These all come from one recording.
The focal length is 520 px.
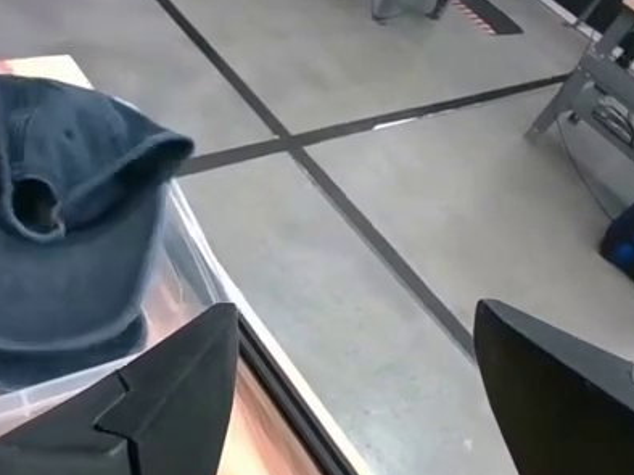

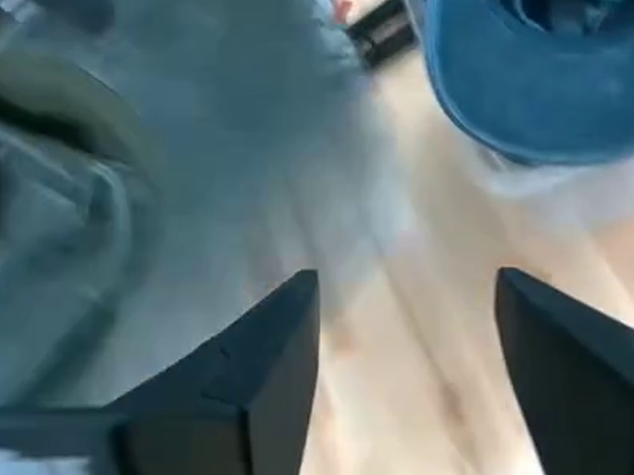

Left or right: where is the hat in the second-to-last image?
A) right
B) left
B) left
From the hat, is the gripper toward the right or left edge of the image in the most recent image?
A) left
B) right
A) left
